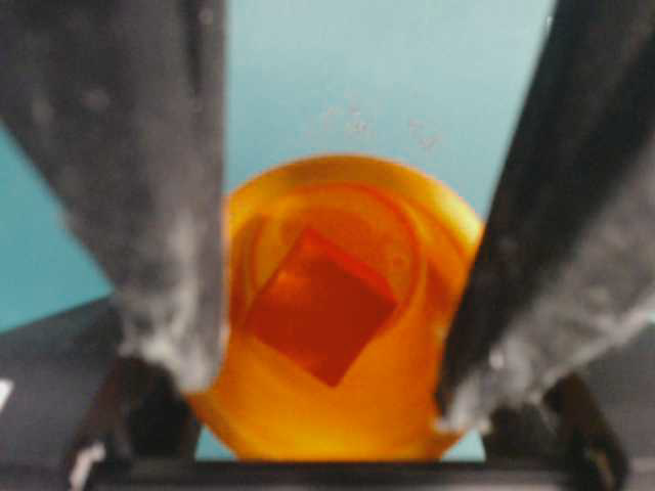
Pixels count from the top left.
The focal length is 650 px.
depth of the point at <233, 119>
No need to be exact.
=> I'd say 26 cm.
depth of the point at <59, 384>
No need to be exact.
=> I'd say 8 cm.
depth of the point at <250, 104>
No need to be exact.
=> I'd say 26 cm.
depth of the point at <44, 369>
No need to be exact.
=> I'd say 8 cm.
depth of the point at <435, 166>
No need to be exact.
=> I'd say 26 cm.
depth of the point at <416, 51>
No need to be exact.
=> I'd say 26 cm.
